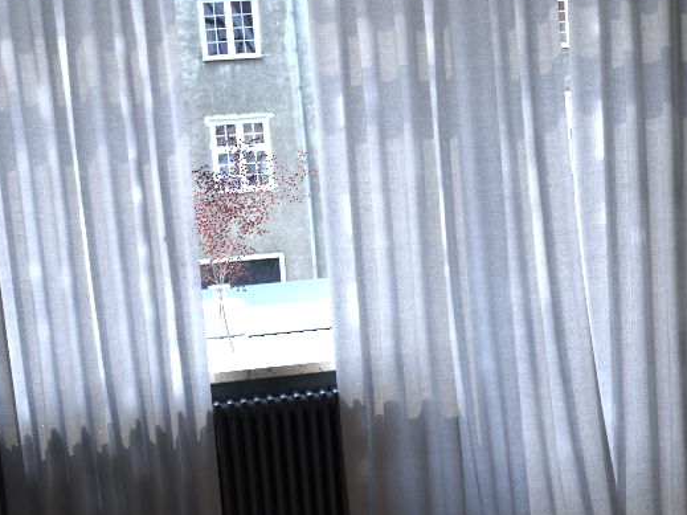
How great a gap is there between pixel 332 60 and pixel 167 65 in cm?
54

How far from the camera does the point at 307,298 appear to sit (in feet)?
14.4

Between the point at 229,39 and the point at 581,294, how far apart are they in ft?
5.06

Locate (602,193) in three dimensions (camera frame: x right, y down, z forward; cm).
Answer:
(90, -22, 412)

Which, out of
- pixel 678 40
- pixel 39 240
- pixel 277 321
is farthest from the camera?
pixel 277 321

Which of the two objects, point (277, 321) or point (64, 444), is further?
point (277, 321)

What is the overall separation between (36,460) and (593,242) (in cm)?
204

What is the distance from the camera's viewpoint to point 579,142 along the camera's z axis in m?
4.10

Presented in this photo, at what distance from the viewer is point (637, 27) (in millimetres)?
4078

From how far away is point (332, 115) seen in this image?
3.95 m

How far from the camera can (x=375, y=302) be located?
13.0ft

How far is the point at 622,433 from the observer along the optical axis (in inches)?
164

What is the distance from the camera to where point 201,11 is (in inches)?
167

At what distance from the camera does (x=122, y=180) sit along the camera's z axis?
3.81 m

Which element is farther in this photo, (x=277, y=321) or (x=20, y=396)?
(x=277, y=321)

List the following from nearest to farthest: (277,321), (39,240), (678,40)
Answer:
1. (39,240)
2. (678,40)
3. (277,321)

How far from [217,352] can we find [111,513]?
658 mm

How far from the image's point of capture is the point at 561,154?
407 cm

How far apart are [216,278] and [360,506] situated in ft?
3.11

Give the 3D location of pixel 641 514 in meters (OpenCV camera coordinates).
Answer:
(1.09, 0.94, 4.25)

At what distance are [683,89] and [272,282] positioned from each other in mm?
1602

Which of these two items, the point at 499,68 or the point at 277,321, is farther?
the point at 277,321

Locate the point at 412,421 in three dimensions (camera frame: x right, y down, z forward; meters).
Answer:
(0.24, 0.57, 4.02)
